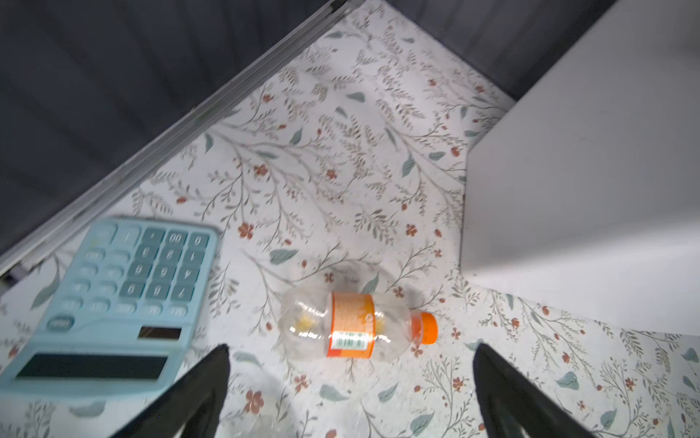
- the bottle near (336, 324) distance from viewpoint: 220 millimetres
- longest side of the bottle near (336, 324): 157 millimetres
- Euclidean distance the bottle near (336, 324) to the orange cap near (428, 339): 100 millimetres
- the orange cap z-depth: 250 millimetres
